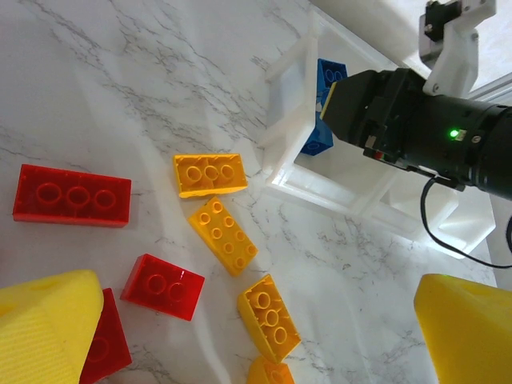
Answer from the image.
If I want the fingers aimed exactly at the yellow lego at (266,316), how do I shift them without going forward? Give it in centimeters. Answer in JSON. Count left and up as positive.

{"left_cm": -0.6, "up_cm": -14.0}

What is the current distance between the fingertips and the blue lego at (331,72)? Give it in centimeters. Answer in JSON.

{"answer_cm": 28.8}

how much do we shift the wrist sideways to center the fingers on the long red lego at (59,196)
Give it in centimeters. Answer in JSON. Use signs: + is left.

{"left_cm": 12.4}

How far does the TCP still need to travel forward to reach the level of the long red lego at (59,196)? Give it in centimeters. Answer in JSON.

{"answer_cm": 9.6}

